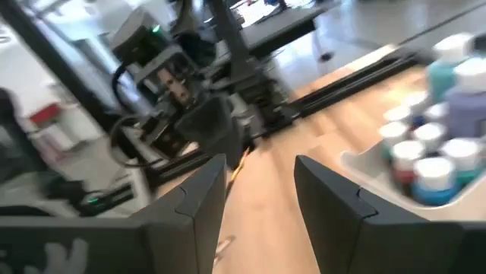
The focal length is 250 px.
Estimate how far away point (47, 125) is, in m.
4.788
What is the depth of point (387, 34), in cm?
289.5
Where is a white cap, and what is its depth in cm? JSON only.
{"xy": [433, 168], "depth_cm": 23.6}
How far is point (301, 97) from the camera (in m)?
0.719
